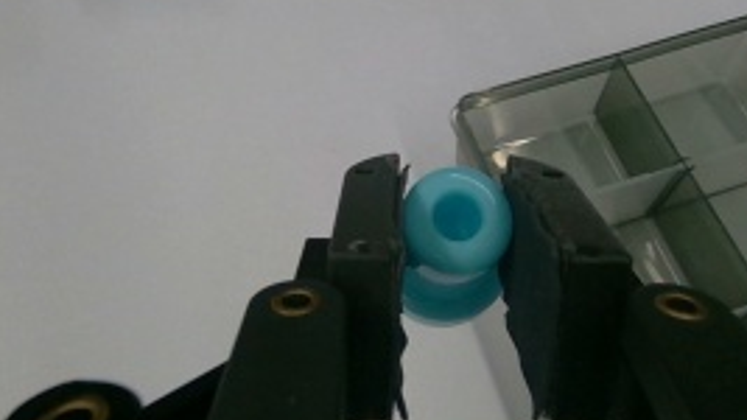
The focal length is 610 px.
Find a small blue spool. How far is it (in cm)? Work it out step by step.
Location: (454, 203)
Opposite edges: (457, 169), (457, 320)
Size in the image = 320 - 169 = 151 px
Real size ≈ 2.5 cm
Distance = focal length · real size / size in the image = 610 · 2.5 / 151 = 10.1 cm
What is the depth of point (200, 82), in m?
0.281
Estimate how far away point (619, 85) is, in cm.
22.8
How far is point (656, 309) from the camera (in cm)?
6.8
